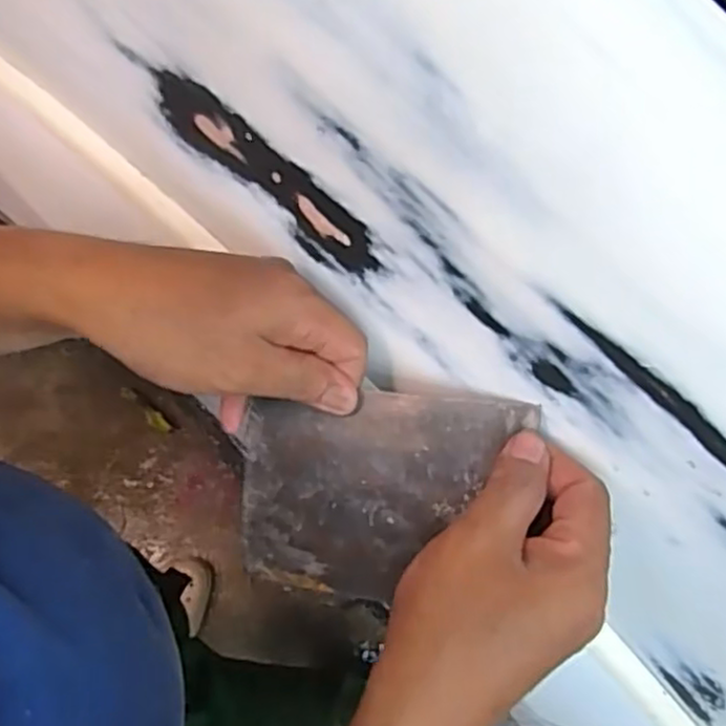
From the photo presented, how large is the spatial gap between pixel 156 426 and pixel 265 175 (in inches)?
47.52

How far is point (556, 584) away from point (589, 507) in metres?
0.037

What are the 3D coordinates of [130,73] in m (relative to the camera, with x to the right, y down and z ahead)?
(-0.114, -0.141, 0.363)

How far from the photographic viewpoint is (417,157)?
287 millimetres

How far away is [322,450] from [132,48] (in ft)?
0.691

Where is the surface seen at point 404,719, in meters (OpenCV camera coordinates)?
(0.015, 0.129, 0.269)

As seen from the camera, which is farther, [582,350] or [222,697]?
[222,697]

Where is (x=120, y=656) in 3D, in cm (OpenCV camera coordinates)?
(-11.8, 14.2, 36.0)

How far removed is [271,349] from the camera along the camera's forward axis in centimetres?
32.7

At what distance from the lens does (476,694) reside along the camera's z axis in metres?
0.270

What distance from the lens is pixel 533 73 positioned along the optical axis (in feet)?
0.824

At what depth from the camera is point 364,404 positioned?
0.355m

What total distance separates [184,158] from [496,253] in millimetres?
175

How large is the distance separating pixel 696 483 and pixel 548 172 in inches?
5.50

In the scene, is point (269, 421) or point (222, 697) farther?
point (222, 697)

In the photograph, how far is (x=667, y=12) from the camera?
234 millimetres

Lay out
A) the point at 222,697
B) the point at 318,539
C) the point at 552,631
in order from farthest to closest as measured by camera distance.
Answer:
the point at 222,697 → the point at 318,539 → the point at 552,631

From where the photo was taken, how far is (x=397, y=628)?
283 millimetres

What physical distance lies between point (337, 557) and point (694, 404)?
17.4cm

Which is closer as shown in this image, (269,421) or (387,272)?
(387,272)

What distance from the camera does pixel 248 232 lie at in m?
0.376

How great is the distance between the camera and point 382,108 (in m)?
0.284

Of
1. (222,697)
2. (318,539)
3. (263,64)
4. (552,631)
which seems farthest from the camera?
(222,697)
